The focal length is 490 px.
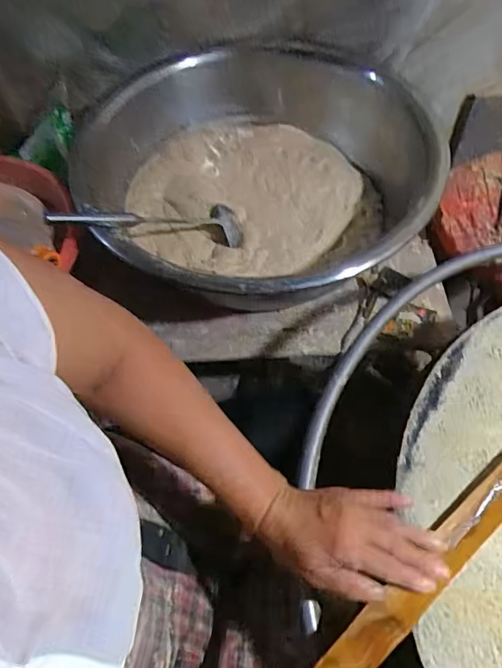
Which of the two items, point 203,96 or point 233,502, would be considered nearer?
point 233,502

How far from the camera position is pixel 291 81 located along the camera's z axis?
102.1 cm

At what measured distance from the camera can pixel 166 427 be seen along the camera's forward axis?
41.3 centimetres

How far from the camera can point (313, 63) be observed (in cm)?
97.8

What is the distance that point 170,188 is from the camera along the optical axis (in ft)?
2.98

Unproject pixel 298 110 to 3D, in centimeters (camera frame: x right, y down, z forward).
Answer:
(10.2, -48.5, 105.9)

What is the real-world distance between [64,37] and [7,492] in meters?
0.94

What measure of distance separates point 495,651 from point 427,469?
0.503 feet

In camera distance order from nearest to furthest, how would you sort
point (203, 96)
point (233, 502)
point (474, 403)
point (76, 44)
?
1. point (233, 502)
2. point (474, 403)
3. point (76, 44)
4. point (203, 96)

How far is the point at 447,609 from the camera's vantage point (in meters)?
0.42

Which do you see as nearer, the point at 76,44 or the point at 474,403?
the point at 474,403

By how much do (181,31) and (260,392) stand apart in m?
0.82

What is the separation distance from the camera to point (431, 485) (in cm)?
47.4

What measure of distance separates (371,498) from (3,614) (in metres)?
0.32

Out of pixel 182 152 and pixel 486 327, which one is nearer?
pixel 486 327

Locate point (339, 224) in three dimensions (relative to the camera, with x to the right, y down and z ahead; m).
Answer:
(0.162, -0.202, 0.896)

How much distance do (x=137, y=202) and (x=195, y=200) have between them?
140 mm

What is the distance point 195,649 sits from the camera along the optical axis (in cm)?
48.9

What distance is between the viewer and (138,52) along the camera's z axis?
938mm

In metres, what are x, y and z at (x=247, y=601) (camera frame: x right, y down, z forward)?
(-0.004, 0.327, 0.598)

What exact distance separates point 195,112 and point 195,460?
0.85 meters

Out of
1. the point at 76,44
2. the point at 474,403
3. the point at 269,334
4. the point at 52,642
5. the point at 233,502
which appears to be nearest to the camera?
the point at 52,642

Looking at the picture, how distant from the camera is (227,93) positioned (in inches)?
42.45
